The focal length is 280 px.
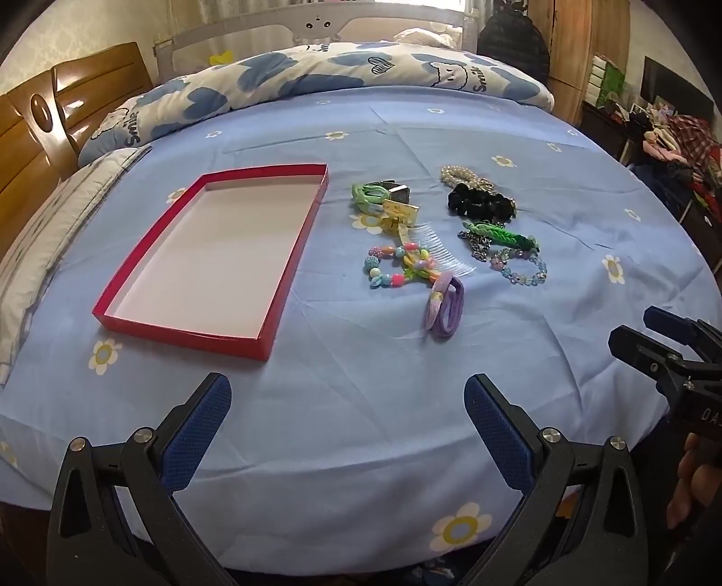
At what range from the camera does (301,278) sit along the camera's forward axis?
0.25 metres

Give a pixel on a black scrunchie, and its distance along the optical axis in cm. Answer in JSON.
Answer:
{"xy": [481, 203], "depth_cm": 30.8}

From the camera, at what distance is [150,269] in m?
0.27

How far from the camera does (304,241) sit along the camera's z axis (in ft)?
0.89

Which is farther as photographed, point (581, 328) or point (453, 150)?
point (453, 150)

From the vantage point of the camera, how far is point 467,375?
0.586ft

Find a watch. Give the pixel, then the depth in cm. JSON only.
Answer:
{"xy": [400, 194], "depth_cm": 31.4}

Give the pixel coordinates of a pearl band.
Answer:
(465, 176)

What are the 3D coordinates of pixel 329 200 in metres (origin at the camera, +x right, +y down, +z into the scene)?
(-0.024, -0.119, 0.332)

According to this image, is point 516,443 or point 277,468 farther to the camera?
point 277,468

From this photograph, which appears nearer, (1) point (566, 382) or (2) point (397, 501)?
(2) point (397, 501)

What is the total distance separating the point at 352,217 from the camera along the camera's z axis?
30.4cm

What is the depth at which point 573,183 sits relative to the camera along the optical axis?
1.250 ft

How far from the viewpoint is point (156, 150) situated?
1.865 ft

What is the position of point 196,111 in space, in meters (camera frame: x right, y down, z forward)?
(-0.478, -0.582, 0.633)

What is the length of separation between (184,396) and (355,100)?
81.3cm

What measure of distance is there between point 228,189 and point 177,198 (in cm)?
10.0

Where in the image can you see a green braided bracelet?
(501,235)

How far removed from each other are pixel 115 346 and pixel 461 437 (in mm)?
305

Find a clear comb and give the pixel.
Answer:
(445,250)

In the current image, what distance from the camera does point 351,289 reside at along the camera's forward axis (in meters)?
0.24

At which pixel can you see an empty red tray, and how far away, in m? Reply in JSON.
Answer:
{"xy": [289, 271], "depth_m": 0.235}

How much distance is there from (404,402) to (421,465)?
0.146 feet
